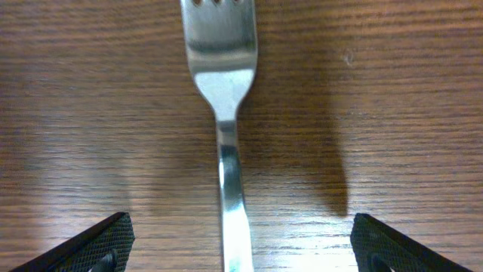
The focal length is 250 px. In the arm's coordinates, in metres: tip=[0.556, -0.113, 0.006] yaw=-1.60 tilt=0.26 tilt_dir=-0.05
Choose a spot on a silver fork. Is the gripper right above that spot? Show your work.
Silver fork: at (219, 21)
Where the gripper would land: (238, 215)
Error right in the image ≈ -0.007 m
Error up in the image ≈ 0.075 m
Image right, in the arm's axes = (cos(yaw), sin(yaw)) = (cos(-1.60), sin(-1.60)) = (-0.029, -1.000)
Image up, in the arm's axes = (-sin(yaw), cos(yaw)) = (1.000, -0.029)
Move = error right × image right + error up × image up = -0.007 × (-0.029, -1.000) + 0.075 × (1.000, -0.029) = (0.075, 0.005) m
Goal = tip + move = (0.556, -0.113) + (0.075, 0.005) = (0.631, -0.108) m
Length of the move = √(0.075² + 0.005²) = 0.075 m
Lined up (within 0.02 m)? 0.075 ≥ 0.02, so no
